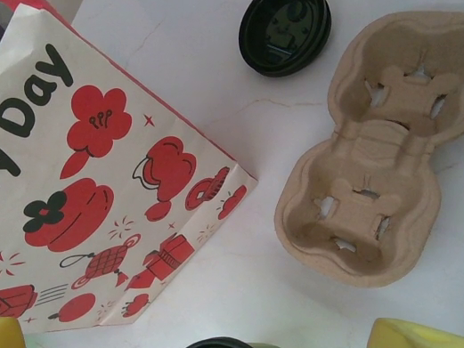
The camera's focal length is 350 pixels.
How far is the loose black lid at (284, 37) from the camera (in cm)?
35.8
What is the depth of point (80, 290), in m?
0.29
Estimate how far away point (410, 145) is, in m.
0.25
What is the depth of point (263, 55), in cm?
36.8
